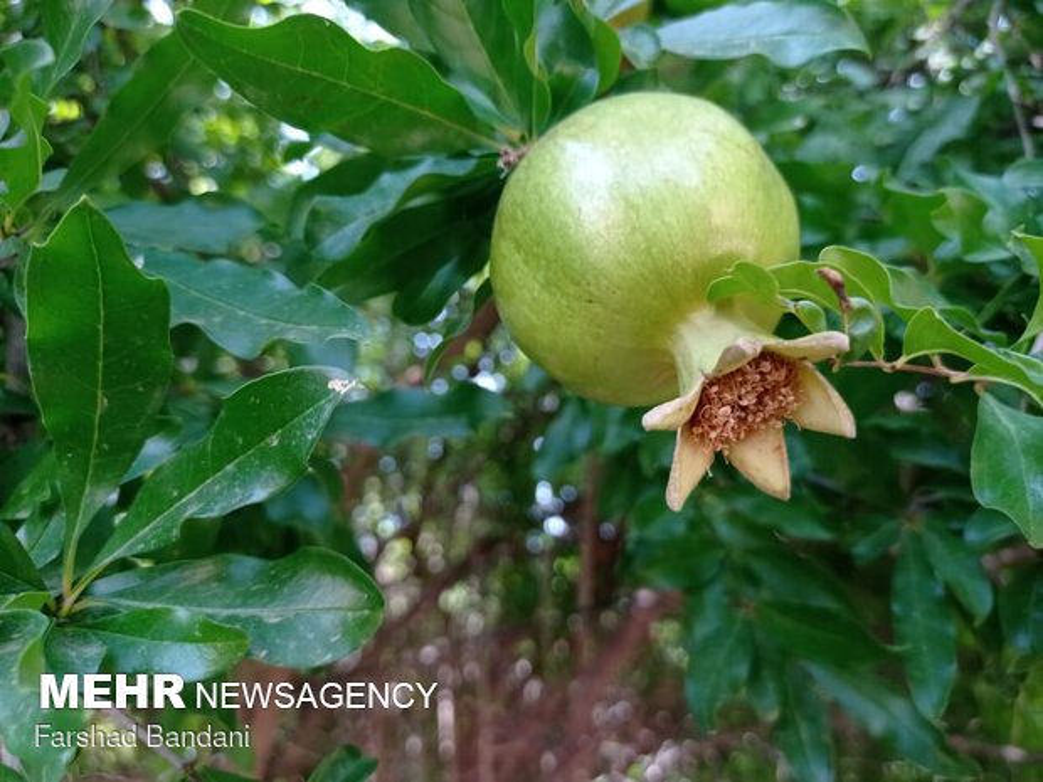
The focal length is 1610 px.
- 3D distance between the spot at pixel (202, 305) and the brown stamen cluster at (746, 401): 118 mm
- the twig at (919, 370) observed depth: 312 mm
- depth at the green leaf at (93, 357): 310 mm
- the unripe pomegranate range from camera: 310 mm
